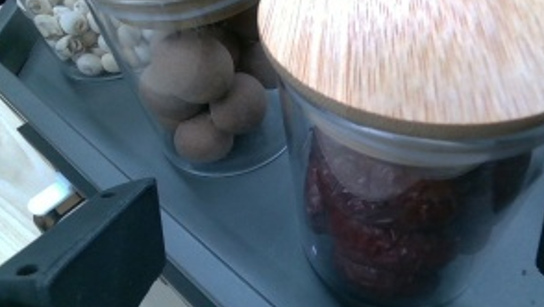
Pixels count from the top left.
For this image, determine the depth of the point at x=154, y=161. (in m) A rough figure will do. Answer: The camera is 0.17 meters from the point at x=154, y=161.
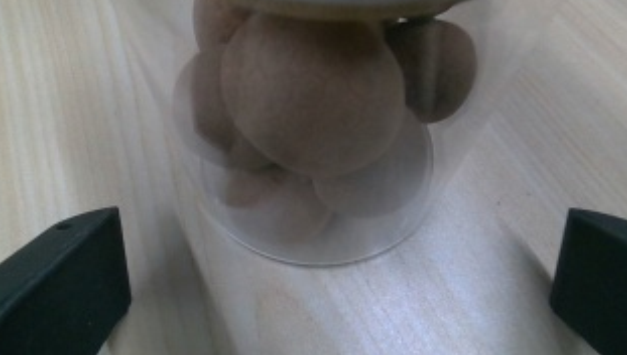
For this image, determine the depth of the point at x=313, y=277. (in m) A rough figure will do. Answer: The camera is 0.12 meters from the point at x=313, y=277.
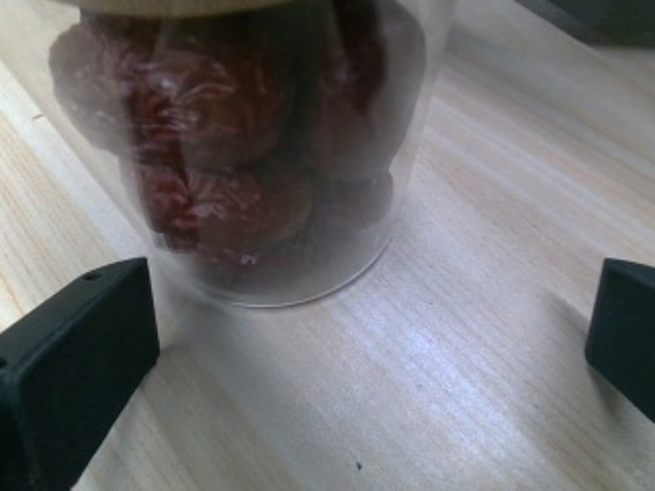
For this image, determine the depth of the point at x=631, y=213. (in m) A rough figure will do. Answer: The camera is 0.13 meters from the point at x=631, y=213.
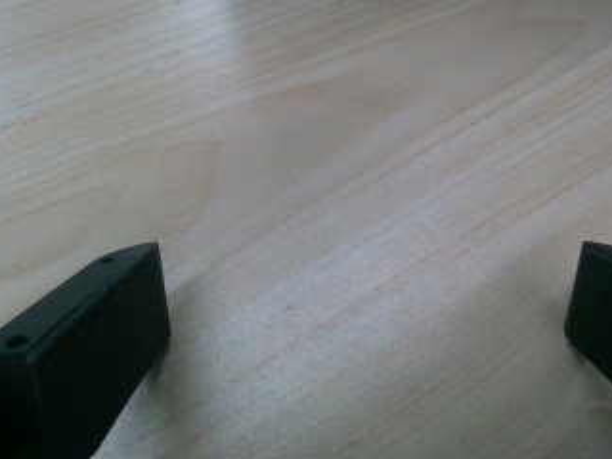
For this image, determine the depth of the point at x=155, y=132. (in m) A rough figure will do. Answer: The camera is 0.15 meters from the point at x=155, y=132.
